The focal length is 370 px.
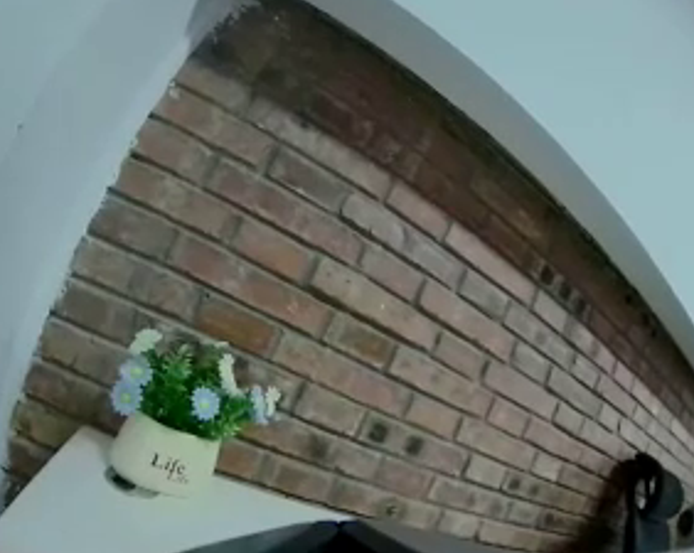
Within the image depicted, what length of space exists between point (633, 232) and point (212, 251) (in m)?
0.71

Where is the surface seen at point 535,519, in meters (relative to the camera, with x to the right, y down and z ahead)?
(0.434, 0.533, 0.680)

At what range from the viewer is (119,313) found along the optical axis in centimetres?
42.7

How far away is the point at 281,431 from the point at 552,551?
784 mm

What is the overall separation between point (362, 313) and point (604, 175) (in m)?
0.47

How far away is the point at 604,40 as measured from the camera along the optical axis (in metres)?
0.58

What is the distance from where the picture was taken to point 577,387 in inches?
28.85

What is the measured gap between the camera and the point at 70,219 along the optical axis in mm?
394

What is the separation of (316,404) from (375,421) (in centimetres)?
10.4

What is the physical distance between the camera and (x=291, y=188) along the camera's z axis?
1.715 feet

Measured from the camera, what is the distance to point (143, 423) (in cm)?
34.9

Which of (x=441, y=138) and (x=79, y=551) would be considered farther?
(x=441, y=138)

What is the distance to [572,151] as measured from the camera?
0.53m

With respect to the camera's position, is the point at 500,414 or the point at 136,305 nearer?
the point at 136,305

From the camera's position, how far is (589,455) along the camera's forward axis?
0.75 m

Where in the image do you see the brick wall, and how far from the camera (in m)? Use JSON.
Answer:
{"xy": [340, 310], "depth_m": 0.539}

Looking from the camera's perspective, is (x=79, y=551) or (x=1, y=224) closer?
(x=79, y=551)

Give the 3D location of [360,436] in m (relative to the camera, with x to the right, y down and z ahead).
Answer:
(0.023, 0.247, 0.540)
